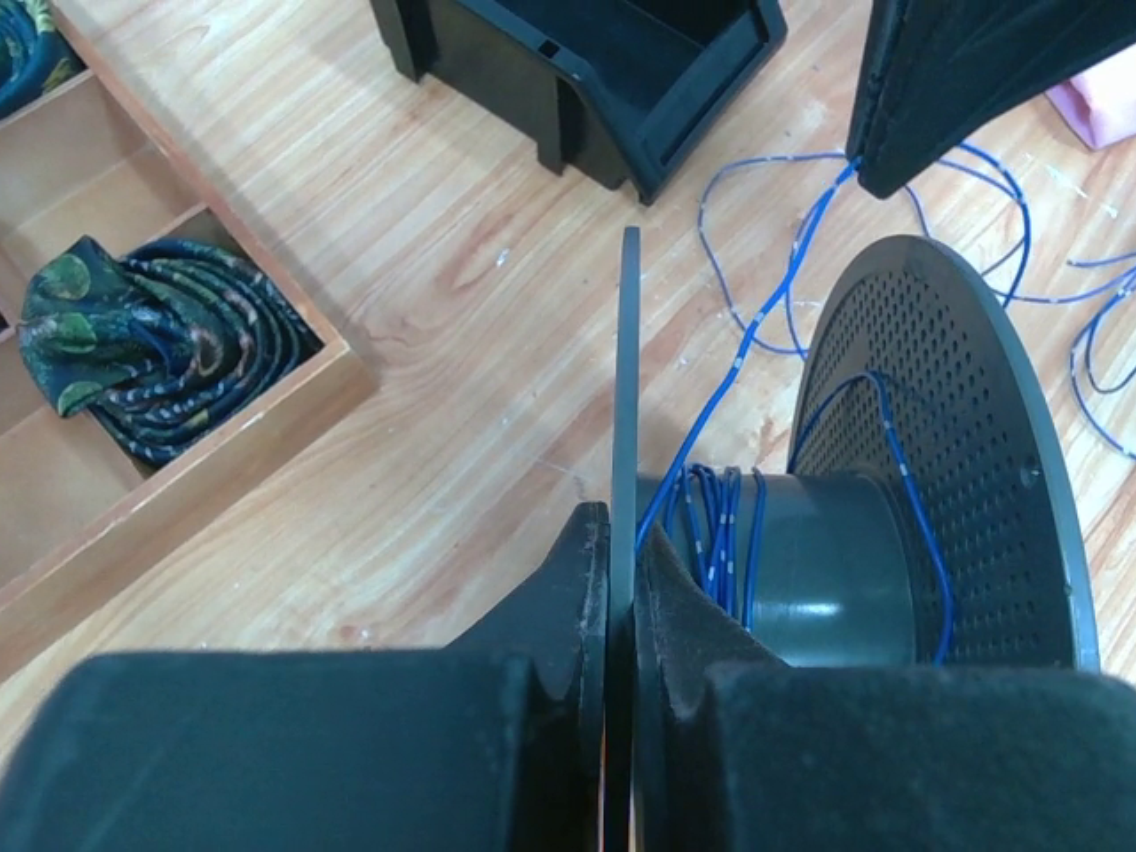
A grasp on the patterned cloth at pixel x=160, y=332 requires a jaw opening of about 8 cm.
